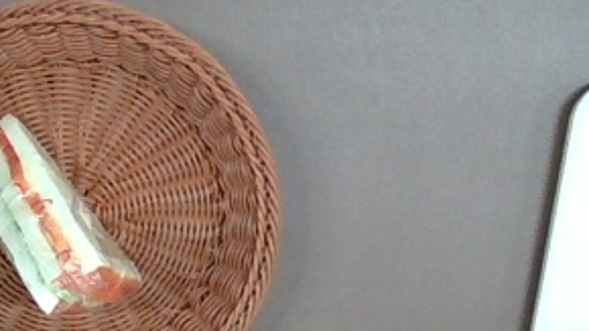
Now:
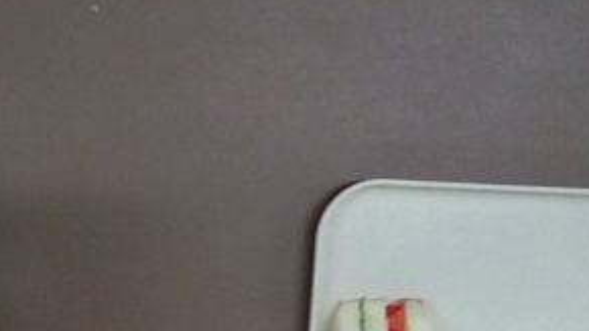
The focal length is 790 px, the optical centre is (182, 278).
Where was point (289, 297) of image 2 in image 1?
[542, 167]
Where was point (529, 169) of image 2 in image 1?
out of view
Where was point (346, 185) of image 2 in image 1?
out of view
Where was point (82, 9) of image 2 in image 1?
out of view
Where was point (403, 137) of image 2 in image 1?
out of view
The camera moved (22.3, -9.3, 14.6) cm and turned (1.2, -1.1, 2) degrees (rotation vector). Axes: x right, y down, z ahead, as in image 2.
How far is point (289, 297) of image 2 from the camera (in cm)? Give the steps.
In image 1: (542, 167)
Lens distortion: small
Corrected for the turn = (542, 167) rotated by (-1.2, 1.1, -2) degrees = (556, 170)
Disparity in x = 556 − 289 = 267 px
Pixels from centre = 556 − 182 = 374 px
Depth = (focal length × move right − pixels from centre × move ahead) / disparity = (790 × 22.3 − 374 × 14.6) / 267 = (17617 − 5460.4) / 267 = 12156.6 / 267 = 45.5 cm
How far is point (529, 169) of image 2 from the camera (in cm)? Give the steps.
In image 1: out of view, so can't triangulate
Estimated depth ≈ 44.0 cm
